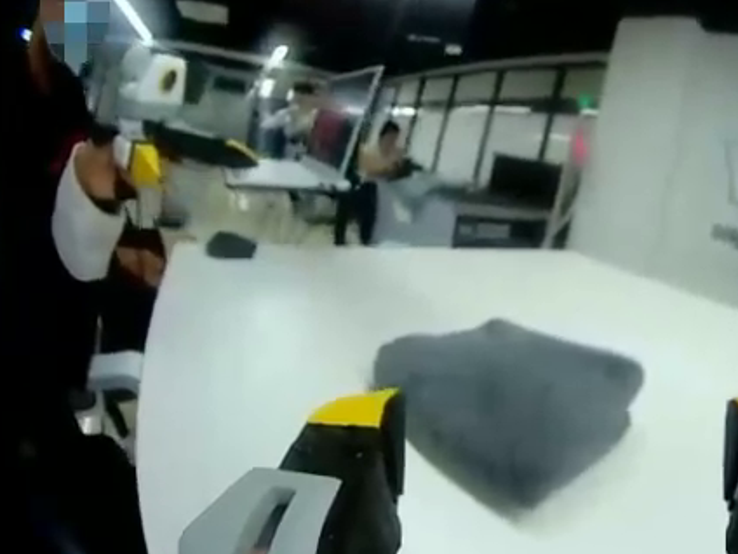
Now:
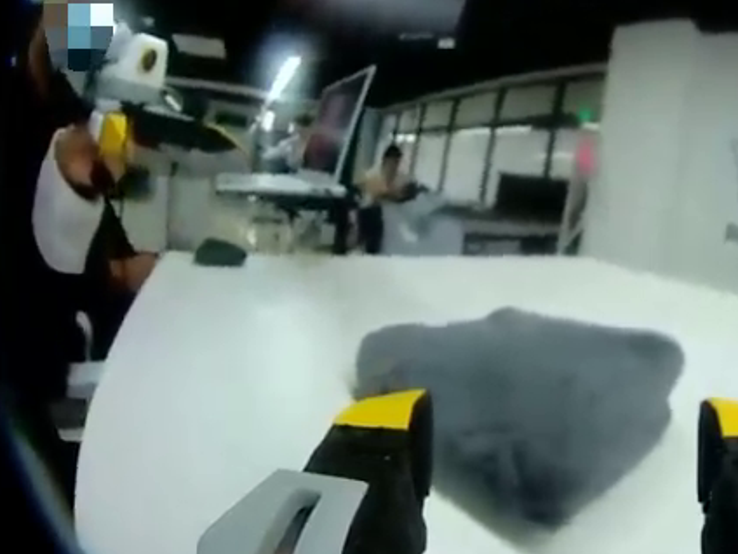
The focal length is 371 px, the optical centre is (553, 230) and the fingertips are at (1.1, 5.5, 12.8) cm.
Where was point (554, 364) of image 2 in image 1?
[537, 374]
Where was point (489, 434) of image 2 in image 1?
[487, 431]
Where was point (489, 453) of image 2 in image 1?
[488, 448]
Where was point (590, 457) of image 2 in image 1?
[563, 455]
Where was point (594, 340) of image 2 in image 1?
[570, 355]
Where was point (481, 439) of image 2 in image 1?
[481, 435]
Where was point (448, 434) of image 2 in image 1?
[455, 433]
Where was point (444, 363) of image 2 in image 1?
[444, 369]
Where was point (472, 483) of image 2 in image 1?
[475, 474]
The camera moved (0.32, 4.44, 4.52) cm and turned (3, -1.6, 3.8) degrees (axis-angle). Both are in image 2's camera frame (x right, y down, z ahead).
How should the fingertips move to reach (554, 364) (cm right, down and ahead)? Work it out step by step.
Match in image 1: (537, 374)
Lens distortion: too large to triangulate
Estimated depth ≈ 22.3 cm
Right of the camera ≈ 0.1 cm
Down from the camera ≈ 8.5 cm
From the fingertips = (right, down, depth) - fingertips = (0.1, 8.5, 22.3) - (1.1, 5.5, 12.8) = (-1.0, 3.0, 9.5) cm
Between the fingers? no
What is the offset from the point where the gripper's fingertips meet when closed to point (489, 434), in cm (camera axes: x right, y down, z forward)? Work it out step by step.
Match in image 1: (487, 431)
Lens distortion: too large to triangulate
Estimated depth ≈ 16.1 cm
Right of the camera ≈ -3.1 cm
Down from the camera ≈ 10.0 cm
From the fingertips = (right, down, depth) - fingertips = (-3.1, 10.0, 16.1) - (1.1, 5.5, 12.8) = (-4.2, 4.5, 3.3) cm
Between the fingers? no
